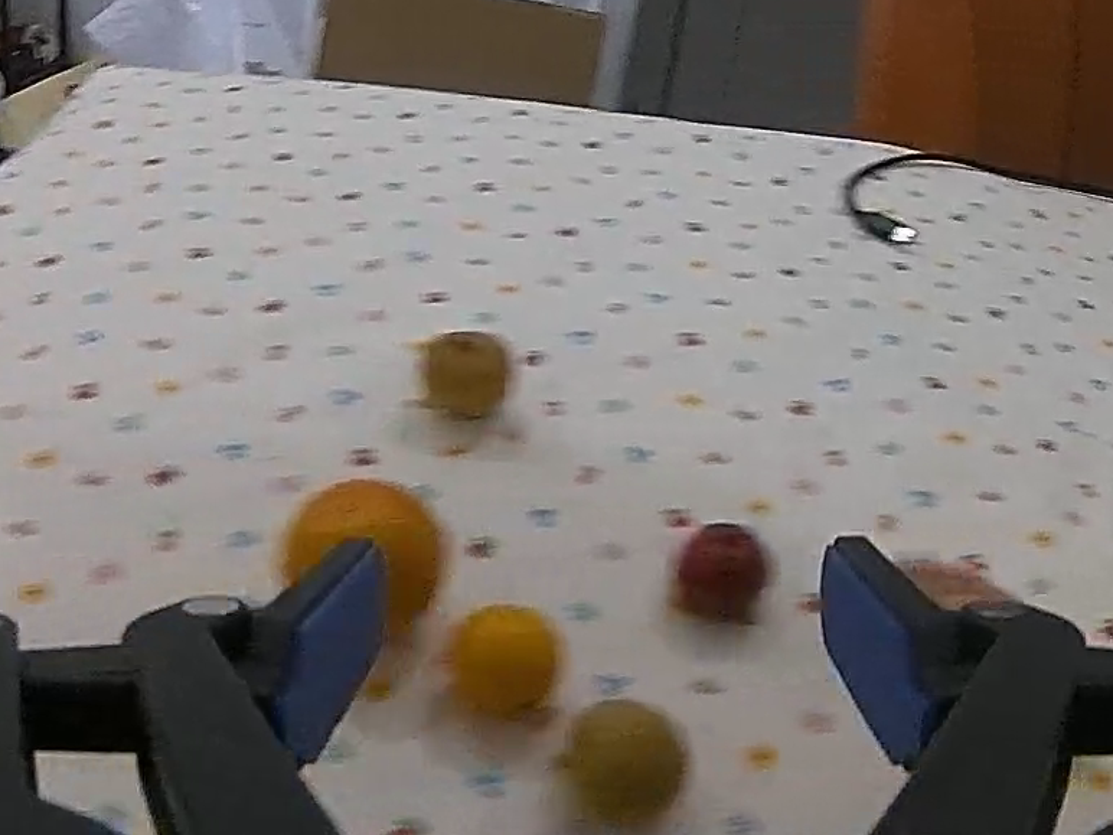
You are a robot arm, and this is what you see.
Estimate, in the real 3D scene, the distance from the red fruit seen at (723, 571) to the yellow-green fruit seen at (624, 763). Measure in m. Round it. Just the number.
0.07

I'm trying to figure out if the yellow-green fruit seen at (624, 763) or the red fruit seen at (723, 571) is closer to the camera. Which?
yellow-green fruit

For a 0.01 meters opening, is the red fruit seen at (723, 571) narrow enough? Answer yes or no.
No

